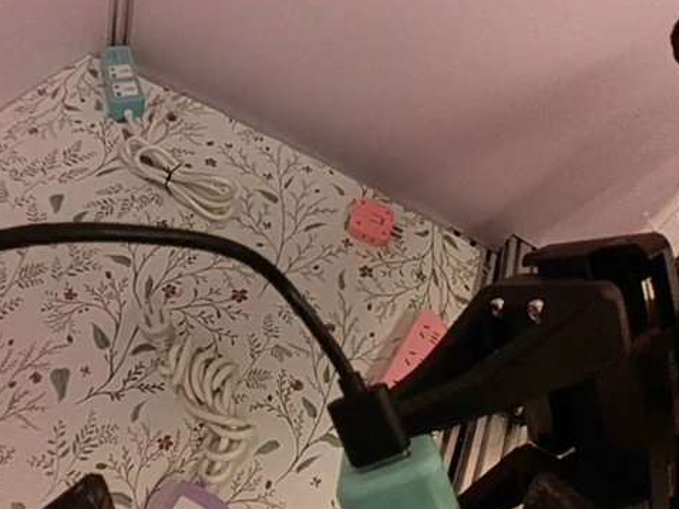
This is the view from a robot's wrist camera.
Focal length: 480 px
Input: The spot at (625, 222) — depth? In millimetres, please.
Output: 641 millimeters
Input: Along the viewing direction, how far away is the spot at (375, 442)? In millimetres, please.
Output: 120 millimeters
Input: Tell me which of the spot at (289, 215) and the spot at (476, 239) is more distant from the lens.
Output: the spot at (476, 239)
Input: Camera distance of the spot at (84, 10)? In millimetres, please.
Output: 614 millimeters
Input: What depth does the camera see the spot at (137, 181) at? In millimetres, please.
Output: 561 millimeters
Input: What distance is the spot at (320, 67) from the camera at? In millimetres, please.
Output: 662 millimeters
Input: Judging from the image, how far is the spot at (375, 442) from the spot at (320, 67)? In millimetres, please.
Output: 629 millimeters
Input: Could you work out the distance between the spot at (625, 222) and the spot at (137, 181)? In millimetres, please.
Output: 683 millimeters
